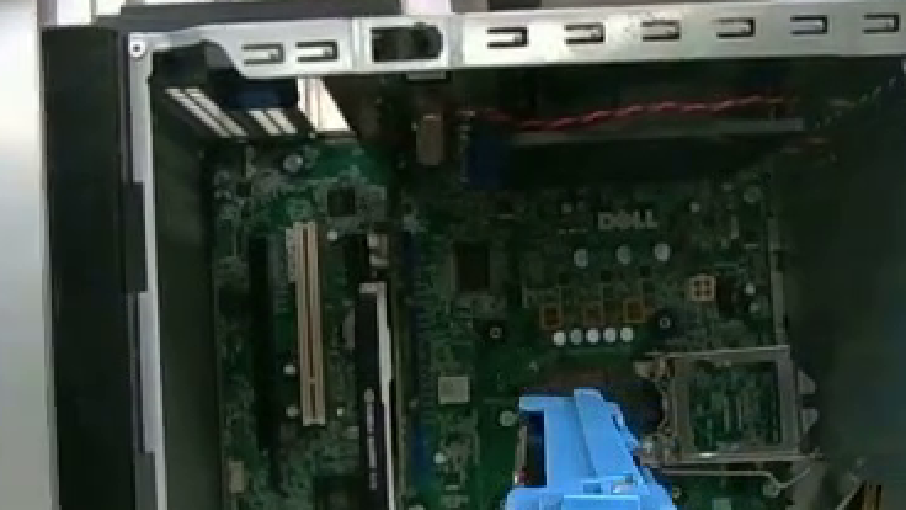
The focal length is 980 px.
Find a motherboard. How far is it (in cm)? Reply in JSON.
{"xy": [395, 306], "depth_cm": 35.5}
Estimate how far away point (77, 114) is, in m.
0.267
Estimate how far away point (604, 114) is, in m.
0.285
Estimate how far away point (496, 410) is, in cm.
42.5
